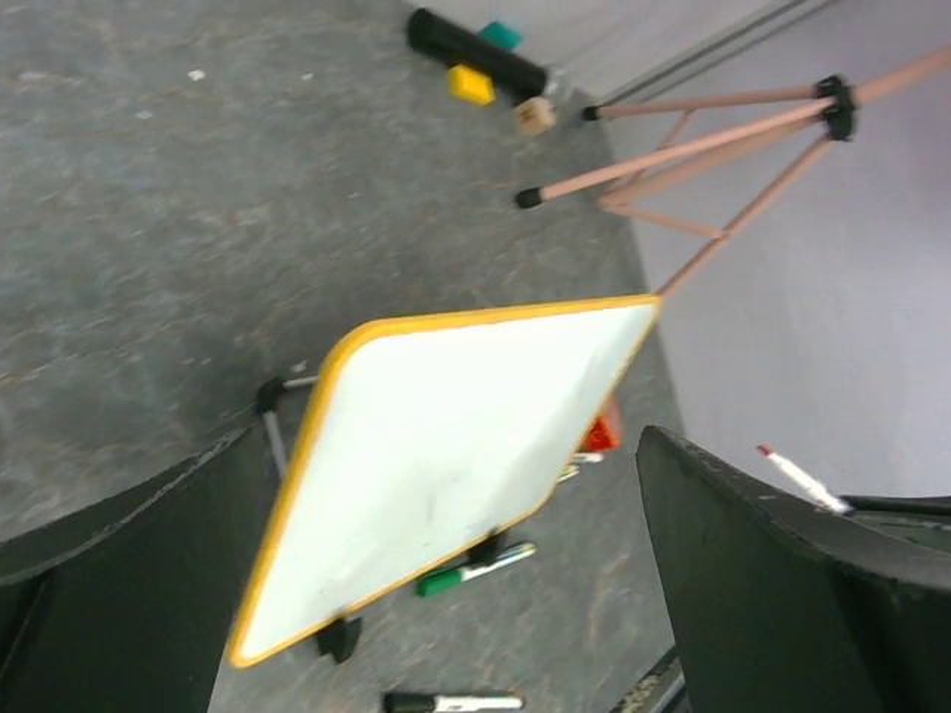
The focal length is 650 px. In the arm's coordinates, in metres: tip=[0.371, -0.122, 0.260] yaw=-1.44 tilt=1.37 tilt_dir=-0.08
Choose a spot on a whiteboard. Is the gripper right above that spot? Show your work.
Whiteboard: pixel (455, 400)
Where the gripper would land: (87, 539)
Offset right in the picture ≈ 0.115 m
Offset up in the picture ≈ 0.066 m
Picture right, in the arm's axes = (cos(yaw), sin(yaw)) = (cos(-1.44), sin(-1.44)) = (0.130, -0.991)
Picture up, in the arm's axes = (-sin(yaw), cos(yaw)) = (0.991, 0.130)
Move = offset right × picture right + offset up × picture up = 0.115 × (0.130, -0.991) + 0.066 × (0.991, 0.130) = (0.080, -0.105) m
Target = tip + move = (0.371, -0.122) + (0.080, -0.105) = (0.451, -0.227) m
Length of the move = √(0.080² + (-0.105)²) = 0.132 m
Lined up (within 0.02 m)? 0.132 ≥ 0.02, so no
